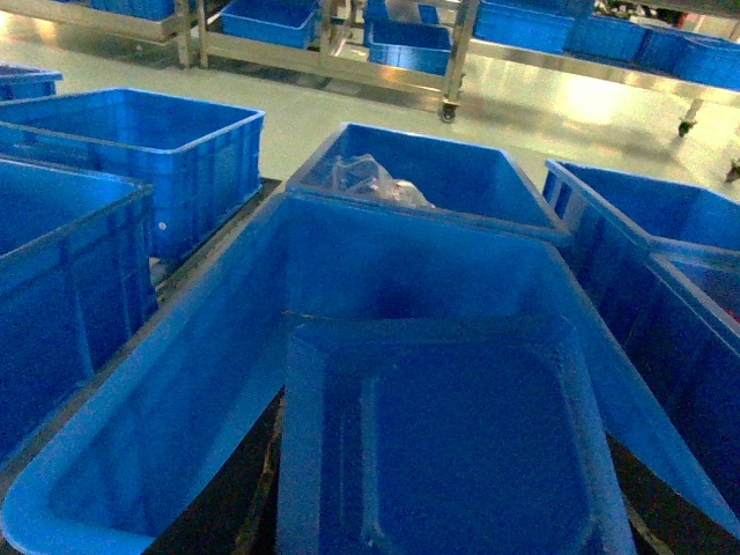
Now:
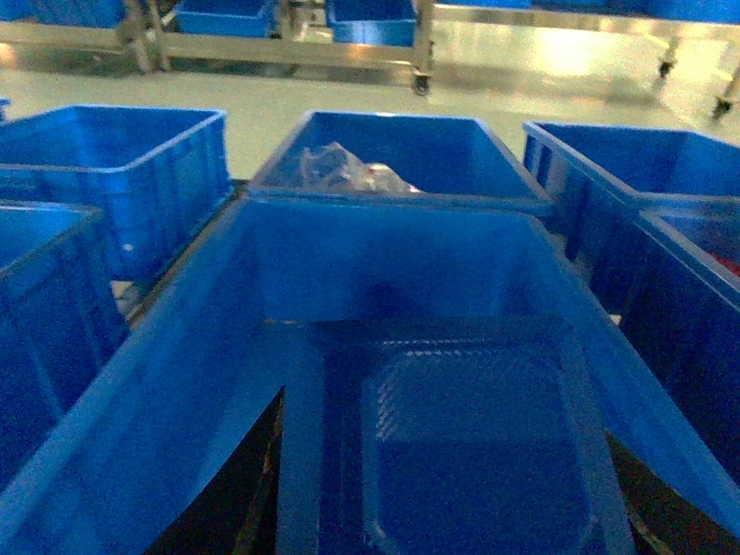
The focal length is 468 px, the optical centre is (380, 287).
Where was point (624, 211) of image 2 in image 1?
[636, 251]
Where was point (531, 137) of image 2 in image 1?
[552, 173]
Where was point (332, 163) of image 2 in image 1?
[362, 174]
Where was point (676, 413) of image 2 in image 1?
[671, 426]
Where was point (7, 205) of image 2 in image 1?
[65, 170]
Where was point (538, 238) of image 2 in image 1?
[554, 264]
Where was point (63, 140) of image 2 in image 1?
[107, 119]
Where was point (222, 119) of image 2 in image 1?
[261, 119]
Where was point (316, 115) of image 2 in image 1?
[350, 126]
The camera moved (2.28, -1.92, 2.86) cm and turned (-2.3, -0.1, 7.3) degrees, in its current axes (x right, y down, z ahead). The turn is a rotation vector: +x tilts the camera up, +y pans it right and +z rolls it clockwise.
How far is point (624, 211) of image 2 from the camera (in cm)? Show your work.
In image 1: (636, 251)
Lens distortion: small
Corrected for the turn = (636, 251) rotated by (2.3, 0.1, -7.3) degrees = (631, 199)
Disparity in y = 199 - 211 = -12 px
Pixels from centre = 199 - 287 = -88 px
Depth = (focal length · move down - pixels from centre · move ahead) / disparity = (468 · (-1.92) - (-88) · 2.86) / (-12) = (-898.56 - (-251.68)) / (-12) = -646.88 / (-12) = 53.9 cm
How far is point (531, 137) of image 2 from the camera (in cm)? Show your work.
In image 1: (552, 173)
Lens distortion: small
Corrected for the turn = (552, 173) rotated by (2.3, 0.1, -7.3) degrees = (538, 132)
Disparity in x = 538 - 531 = 7 px, too small to triangulate
Depth by eye ≈ 88.3 cm
